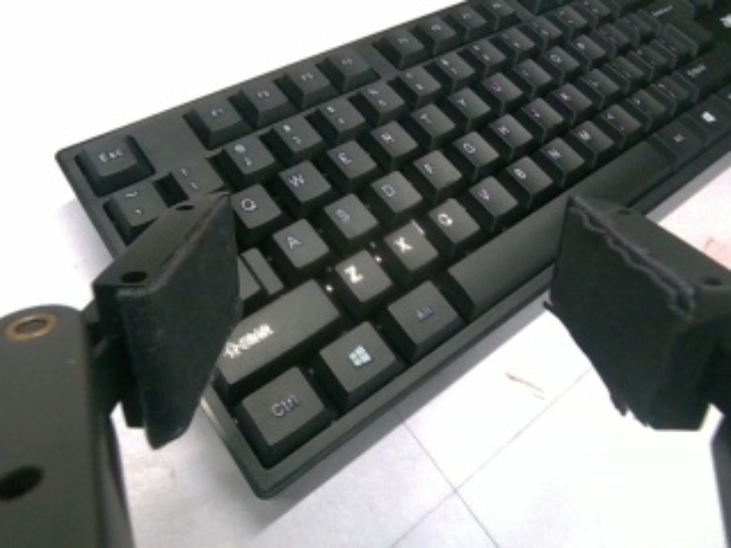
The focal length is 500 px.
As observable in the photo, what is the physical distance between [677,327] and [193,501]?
0.117 meters

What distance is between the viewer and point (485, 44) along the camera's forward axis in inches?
8.35

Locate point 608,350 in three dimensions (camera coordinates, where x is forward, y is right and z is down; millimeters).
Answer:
(91, 45, 14)

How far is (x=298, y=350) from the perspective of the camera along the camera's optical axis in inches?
5.37

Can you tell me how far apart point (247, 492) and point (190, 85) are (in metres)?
0.160

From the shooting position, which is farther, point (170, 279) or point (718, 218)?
point (718, 218)

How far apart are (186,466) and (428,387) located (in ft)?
0.236

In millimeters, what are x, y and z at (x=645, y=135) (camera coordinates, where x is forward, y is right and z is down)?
(206, 116, -58)

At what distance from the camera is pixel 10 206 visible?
0.539 ft

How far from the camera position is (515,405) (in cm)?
15.2

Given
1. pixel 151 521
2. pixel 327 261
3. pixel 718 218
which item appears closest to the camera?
pixel 151 521

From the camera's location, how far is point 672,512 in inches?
5.57

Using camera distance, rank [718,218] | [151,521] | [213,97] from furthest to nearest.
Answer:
[718,218], [213,97], [151,521]

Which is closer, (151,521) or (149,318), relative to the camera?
(149,318)

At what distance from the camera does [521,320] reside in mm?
167

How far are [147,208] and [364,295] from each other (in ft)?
0.232

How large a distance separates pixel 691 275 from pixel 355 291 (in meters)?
0.087

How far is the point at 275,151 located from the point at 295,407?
9.0 cm

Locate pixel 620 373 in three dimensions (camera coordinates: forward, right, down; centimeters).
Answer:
(8.8, 4.5, 1.8)

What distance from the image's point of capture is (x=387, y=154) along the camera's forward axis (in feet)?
0.568

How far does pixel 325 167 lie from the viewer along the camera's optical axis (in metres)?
0.171

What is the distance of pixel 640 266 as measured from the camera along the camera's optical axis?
8.3 centimetres

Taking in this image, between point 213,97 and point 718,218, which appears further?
point 718,218
